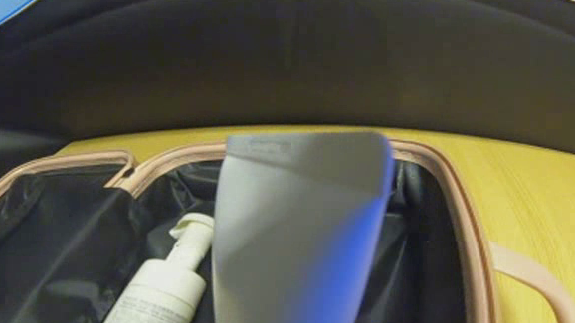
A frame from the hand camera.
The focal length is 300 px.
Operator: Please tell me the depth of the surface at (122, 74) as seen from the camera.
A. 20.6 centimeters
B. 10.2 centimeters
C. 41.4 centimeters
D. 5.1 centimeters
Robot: C
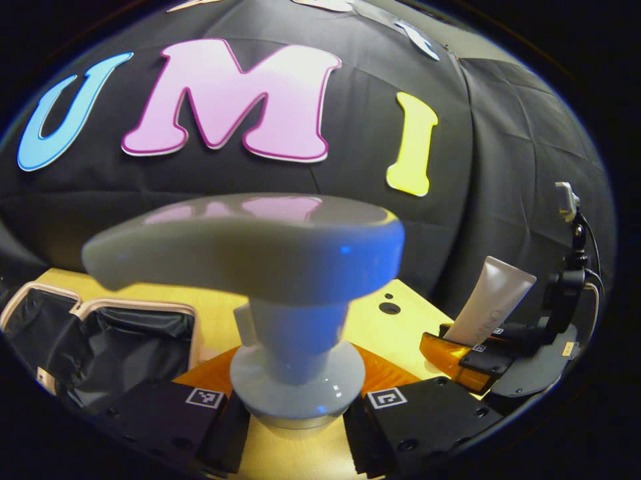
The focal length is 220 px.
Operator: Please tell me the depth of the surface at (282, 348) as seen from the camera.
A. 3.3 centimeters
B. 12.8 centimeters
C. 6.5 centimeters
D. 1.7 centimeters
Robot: C
